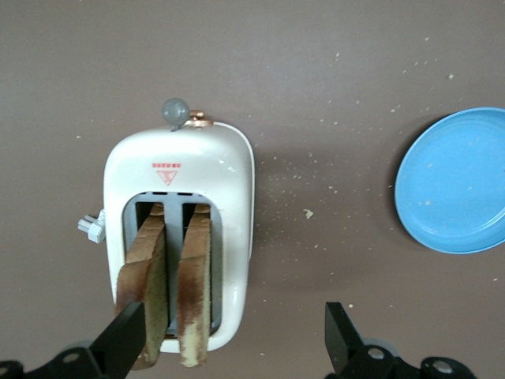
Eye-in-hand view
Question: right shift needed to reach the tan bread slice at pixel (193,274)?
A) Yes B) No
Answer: B

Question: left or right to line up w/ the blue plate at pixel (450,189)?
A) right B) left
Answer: A

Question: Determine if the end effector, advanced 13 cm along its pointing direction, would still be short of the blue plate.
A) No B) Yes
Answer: B

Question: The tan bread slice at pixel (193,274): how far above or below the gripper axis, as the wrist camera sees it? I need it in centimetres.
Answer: 0.2 cm up

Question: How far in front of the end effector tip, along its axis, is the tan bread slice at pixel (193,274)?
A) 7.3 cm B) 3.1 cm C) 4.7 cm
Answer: C

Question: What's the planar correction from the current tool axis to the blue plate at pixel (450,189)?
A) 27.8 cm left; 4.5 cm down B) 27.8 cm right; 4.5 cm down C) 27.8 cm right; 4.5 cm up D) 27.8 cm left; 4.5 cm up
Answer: C

